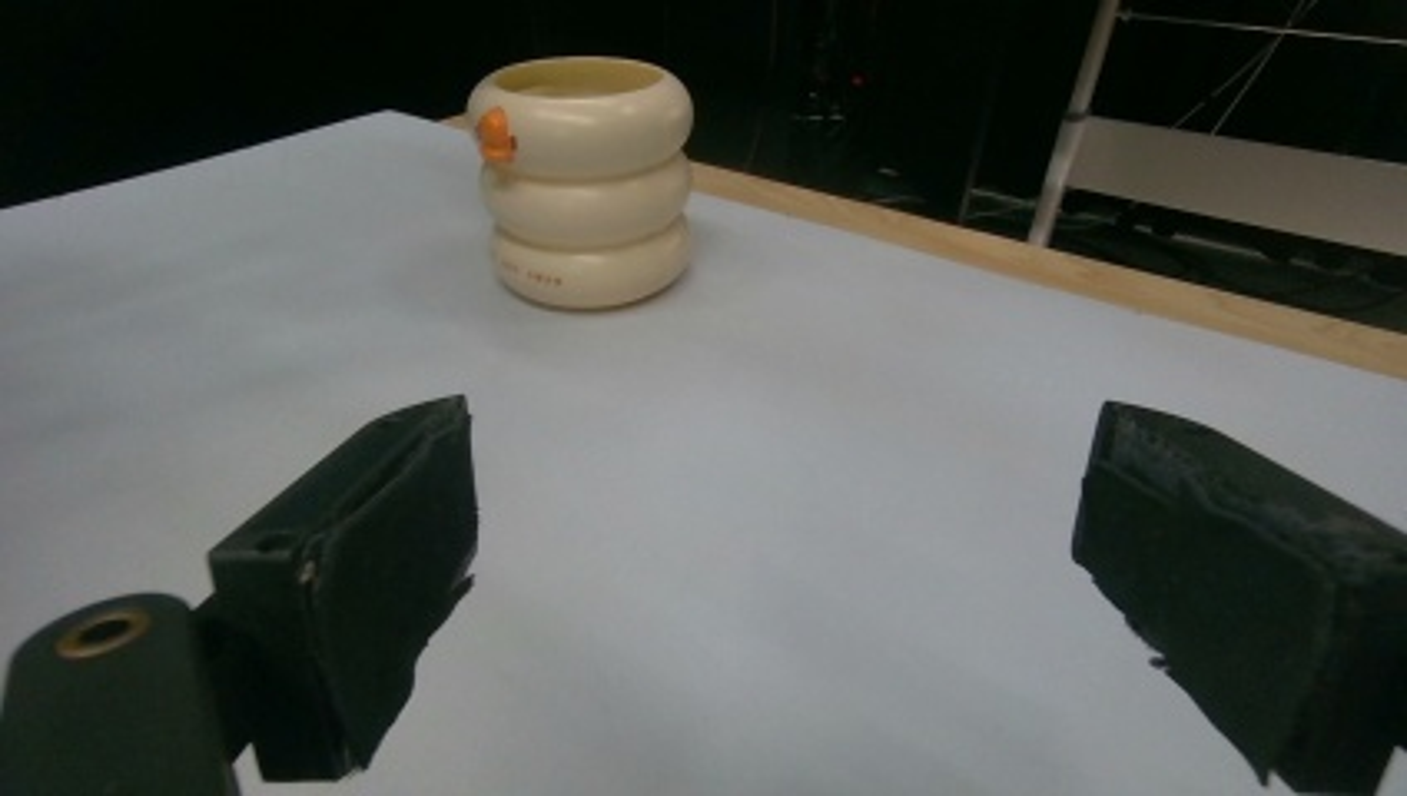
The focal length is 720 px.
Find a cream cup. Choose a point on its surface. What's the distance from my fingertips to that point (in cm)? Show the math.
Where the fingertips would meet: pixel (759, 439), depth: about 11.2 cm
Cream cup: pixel (582, 184), depth: about 31.3 cm
Forward = object depth - fingertip depth = 31.3 - 11.2 = 20.1 cm
Right of the fingertips: about -6.1 cm
Down from the fingertips: about -9.9 cm
Distance = sqrt(forward^2 + right^2 + down^2) = sqrt(20.1^2 + (-6.1)^2 + (-9.9)^2) = 23.2 cm
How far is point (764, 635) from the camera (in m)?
0.207
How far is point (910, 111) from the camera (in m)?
1.780
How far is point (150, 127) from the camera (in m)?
0.753
